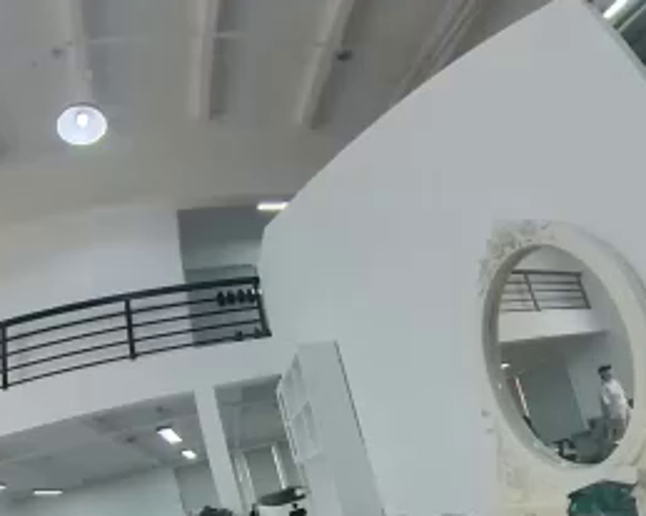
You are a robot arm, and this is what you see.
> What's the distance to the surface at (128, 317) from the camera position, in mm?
4056 mm.
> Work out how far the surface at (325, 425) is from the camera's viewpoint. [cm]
201.0 cm.
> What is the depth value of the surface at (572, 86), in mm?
805 mm.
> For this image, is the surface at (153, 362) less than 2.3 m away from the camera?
No.
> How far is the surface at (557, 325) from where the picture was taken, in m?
0.807 m.
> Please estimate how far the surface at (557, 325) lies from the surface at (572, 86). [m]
0.579 m.
